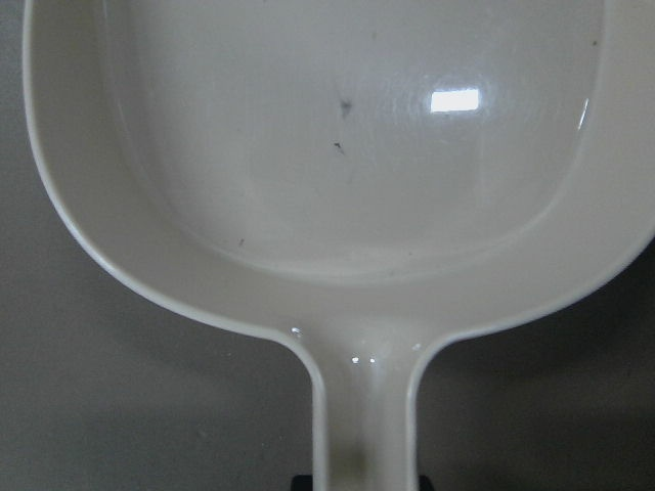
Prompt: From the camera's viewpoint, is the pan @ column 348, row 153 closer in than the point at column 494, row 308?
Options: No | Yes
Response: No

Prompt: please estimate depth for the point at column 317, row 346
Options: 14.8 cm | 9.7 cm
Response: 14.8 cm

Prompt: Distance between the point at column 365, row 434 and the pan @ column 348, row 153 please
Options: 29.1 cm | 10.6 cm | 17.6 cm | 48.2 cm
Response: 10.6 cm

